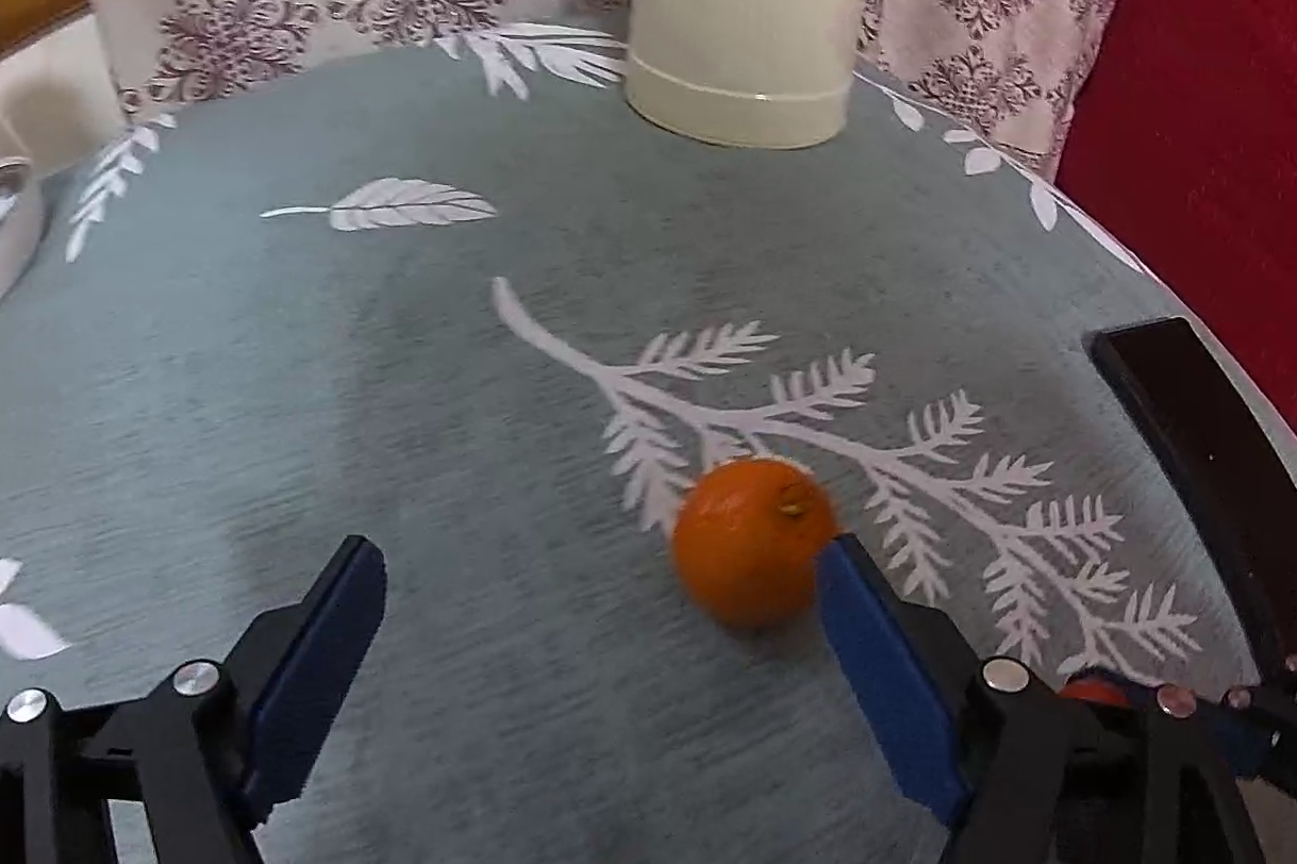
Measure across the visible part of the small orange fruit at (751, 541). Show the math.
Physical size ≈ 3.9 cm
Opposite edges: (721, 621), (782, 461)
Size in the image = sqrt((782 - 721)^2 + (621 - 461)^2) = 171 px
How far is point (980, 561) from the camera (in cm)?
15.4
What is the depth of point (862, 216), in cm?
26.2
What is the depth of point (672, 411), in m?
0.19
